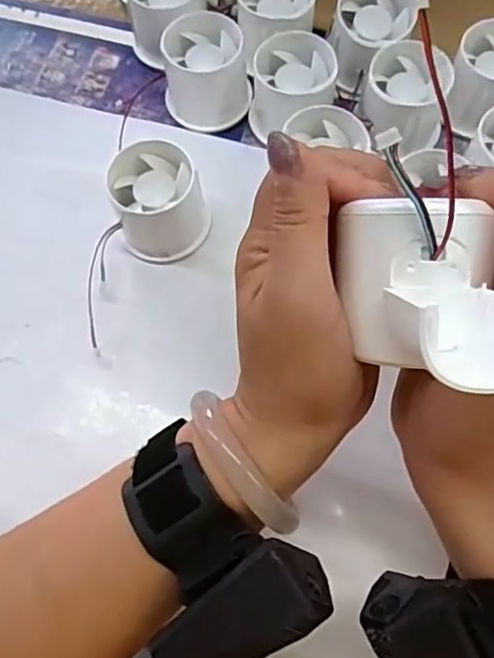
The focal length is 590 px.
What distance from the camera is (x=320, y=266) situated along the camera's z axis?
205 mm

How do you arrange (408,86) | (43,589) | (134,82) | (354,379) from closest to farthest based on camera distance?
(354,379)
(43,589)
(408,86)
(134,82)

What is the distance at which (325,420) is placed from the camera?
22.0 centimetres

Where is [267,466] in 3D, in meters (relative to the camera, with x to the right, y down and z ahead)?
(0.008, 0.053, 0.227)

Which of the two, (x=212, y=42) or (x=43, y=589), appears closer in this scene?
(x=43, y=589)

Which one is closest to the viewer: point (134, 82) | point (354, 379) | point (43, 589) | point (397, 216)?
point (397, 216)

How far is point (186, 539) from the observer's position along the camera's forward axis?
0.755 ft

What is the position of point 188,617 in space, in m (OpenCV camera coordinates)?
(-0.023, 0.112, 0.228)

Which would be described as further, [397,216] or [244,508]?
[244,508]

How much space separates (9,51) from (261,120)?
20.0cm

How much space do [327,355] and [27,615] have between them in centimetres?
16.2

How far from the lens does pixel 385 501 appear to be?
1.015ft

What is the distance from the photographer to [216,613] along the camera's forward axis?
0.747 feet

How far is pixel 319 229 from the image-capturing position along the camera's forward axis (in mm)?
205

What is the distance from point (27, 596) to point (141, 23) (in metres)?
0.351

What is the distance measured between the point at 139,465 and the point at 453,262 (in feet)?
0.480

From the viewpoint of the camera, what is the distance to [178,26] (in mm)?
378

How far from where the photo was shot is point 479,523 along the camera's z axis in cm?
21.9

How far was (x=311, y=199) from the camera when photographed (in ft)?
0.664

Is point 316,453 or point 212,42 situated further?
point 212,42

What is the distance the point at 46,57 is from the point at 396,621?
423 millimetres

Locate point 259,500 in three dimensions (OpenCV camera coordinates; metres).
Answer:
(0.005, 0.068, 0.235)

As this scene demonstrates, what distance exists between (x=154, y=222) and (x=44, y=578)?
197 millimetres
